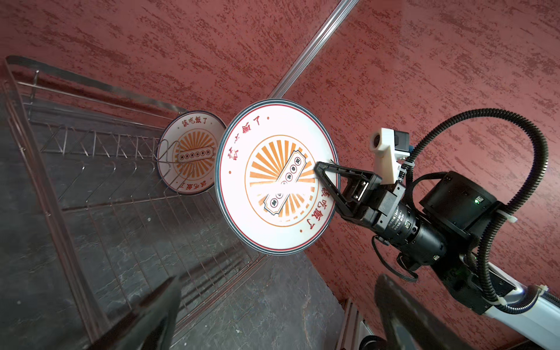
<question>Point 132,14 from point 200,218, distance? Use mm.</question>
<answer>approx. 407mm</answer>
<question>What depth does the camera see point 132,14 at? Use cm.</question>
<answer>approx. 38.3cm</answer>
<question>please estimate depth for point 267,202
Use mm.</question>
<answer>approx. 254mm</answer>
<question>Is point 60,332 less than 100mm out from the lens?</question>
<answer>no</answer>
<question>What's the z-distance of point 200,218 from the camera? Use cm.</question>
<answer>approx. 45.0cm</answer>
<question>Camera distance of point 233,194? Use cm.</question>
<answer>approx. 22.2cm</answer>
